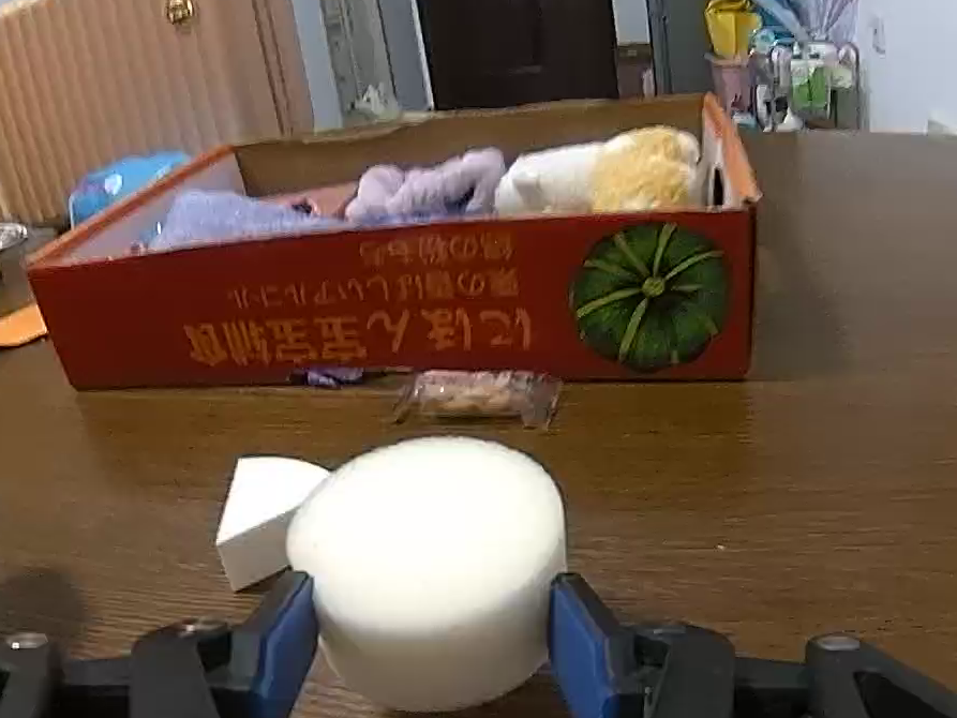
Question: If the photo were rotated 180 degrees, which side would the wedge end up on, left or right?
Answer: right

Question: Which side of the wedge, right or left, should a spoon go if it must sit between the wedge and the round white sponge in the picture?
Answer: right

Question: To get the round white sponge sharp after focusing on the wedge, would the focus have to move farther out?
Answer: no

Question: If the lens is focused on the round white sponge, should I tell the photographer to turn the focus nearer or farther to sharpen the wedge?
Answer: farther

